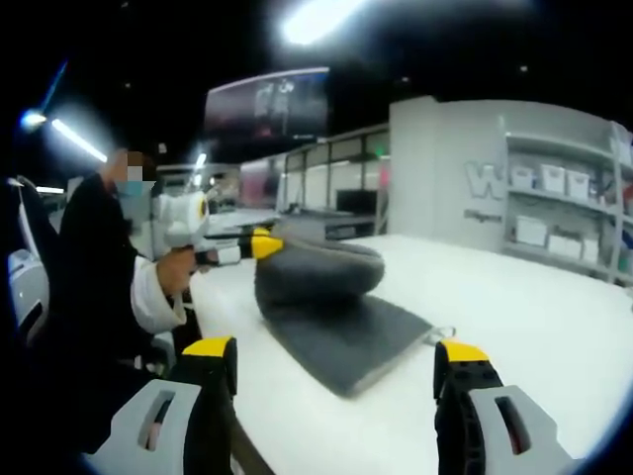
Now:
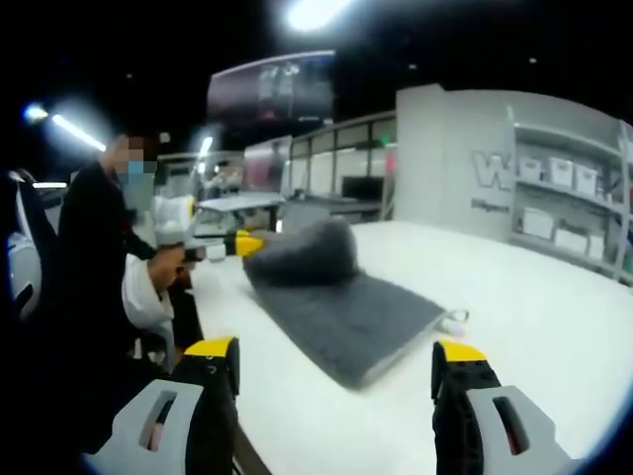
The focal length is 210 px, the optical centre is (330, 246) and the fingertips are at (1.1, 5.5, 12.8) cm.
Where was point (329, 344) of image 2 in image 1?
[323, 356]
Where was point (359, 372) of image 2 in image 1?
[349, 383]
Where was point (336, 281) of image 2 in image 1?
[333, 296]
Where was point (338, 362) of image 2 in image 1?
[331, 373]
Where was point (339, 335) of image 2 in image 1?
[332, 350]
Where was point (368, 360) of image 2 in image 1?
[358, 372]
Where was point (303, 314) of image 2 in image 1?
[301, 327]
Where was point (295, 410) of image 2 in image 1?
[293, 416]
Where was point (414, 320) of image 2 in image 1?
[402, 335]
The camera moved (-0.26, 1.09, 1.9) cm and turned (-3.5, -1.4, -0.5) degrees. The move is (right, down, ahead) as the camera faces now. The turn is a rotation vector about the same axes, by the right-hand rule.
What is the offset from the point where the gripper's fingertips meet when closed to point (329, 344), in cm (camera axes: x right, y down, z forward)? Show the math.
In image 1: (323, 356)
Lens distortion: small
With the camera's turn undone = (323, 356) rotated by (3.5, 1.4, 0.5) degrees = (327, 340)
Disparity in y = 340 - 344 = -4 px, too small to triangulate
Estimated depth: about 20.6 cm
Right of the camera: about 0.0 cm
Down from the camera: about 10.4 cm
Offset = (right, down, depth) - fingertips = (0.0, 10.4, 20.6) - (1.1, 5.5, 12.8) = (-1.1, 4.9, 7.8) cm
If I closed now, would that point be between the fingertips? no
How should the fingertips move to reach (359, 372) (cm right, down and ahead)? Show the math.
In image 1: (349, 383)
Lens distortion: too large to triangulate
Estimated depth: about 16.7 cm
Right of the camera: about 2.7 cm
Down from the camera: about 11.6 cm
Offset = (right, down, depth) - fingertips = (2.7, 11.6, 16.7) - (1.1, 5.5, 12.8) = (1.6, 6.1, 3.9) cm
If I closed now, would that point be between the fingertips? no
